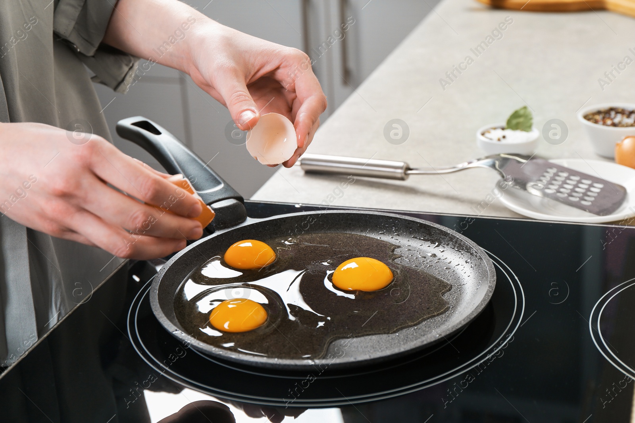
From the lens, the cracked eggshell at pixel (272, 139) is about 68.8 cm away.
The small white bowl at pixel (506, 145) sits 86.9 cm from the camera.
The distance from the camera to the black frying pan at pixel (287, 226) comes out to 70.0 cm.
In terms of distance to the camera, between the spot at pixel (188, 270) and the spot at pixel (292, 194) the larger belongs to the spot at pixel (292, 194).
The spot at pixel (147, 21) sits 73.9 cm from the camera.
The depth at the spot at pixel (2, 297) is 68.0 cm.
